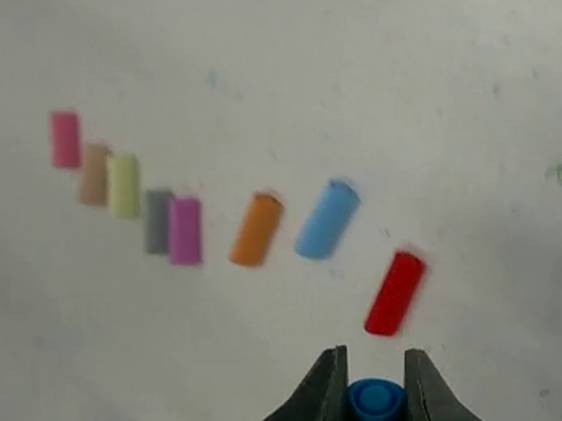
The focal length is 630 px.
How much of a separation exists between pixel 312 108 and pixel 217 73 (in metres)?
0.056

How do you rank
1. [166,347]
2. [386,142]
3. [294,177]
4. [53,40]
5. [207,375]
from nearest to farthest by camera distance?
[386,142] → [294,177] → [207,375] → [166,347] → [53,40]

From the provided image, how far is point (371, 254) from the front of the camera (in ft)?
0.763

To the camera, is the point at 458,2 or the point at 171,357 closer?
the point at 458,2

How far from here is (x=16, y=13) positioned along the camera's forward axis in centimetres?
40.0

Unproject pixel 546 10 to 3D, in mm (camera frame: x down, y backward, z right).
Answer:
(-60, -183, 79)

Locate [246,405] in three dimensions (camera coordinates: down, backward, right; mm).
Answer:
(88, -286, -15)

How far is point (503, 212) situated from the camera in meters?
0.195

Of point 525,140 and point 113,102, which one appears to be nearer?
point 525,140

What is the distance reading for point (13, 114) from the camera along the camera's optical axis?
0.412 metres

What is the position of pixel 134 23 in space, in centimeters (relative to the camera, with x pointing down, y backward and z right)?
(-8.9, -32.3, -6.9)

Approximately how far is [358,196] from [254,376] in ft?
0.328

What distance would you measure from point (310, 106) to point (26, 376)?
0.957 ft

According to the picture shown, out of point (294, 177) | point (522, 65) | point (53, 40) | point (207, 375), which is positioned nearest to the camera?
point (522, 65)

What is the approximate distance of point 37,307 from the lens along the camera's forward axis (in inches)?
16.19

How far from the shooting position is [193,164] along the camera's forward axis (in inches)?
11.78

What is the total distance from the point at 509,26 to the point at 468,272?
0.079 metres

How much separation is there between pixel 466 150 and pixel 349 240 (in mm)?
59

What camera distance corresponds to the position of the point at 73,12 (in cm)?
35.9

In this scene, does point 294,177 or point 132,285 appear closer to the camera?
point 294,177

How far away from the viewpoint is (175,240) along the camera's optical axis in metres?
0.299

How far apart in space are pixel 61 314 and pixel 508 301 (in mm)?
283

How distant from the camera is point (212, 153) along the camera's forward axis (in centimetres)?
29.0
